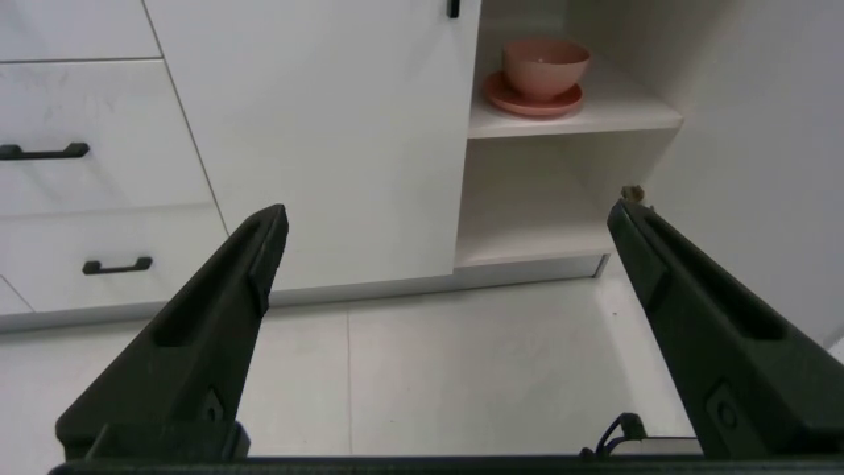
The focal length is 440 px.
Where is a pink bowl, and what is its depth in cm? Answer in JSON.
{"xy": [534, 77], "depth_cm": 69.7}
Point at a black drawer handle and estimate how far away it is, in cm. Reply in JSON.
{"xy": [92, 269], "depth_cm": 70.9}
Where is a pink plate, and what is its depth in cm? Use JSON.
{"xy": [499, 93], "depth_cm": 73.7}
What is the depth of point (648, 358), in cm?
85.1
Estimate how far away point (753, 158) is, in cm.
61.8
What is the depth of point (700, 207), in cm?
71.5
